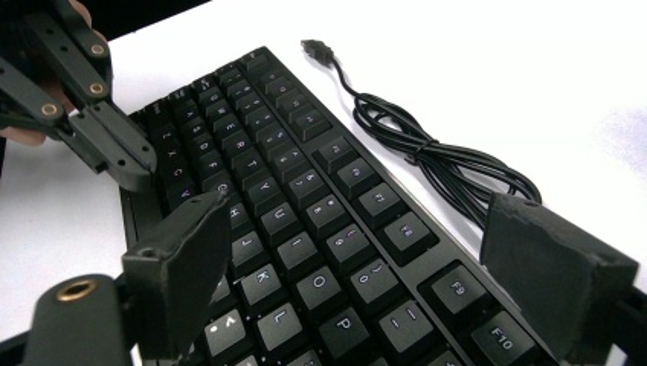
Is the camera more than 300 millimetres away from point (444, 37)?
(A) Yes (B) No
(B)
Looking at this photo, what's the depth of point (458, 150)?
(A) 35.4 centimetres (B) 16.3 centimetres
(B)
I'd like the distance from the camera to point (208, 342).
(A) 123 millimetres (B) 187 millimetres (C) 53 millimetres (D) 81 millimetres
(A)
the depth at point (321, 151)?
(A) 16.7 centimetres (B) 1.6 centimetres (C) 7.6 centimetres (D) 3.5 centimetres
(A)
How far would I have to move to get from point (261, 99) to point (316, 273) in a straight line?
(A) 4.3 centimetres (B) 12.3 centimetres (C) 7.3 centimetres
(B)
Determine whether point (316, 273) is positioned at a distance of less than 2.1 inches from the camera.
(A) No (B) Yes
(A)
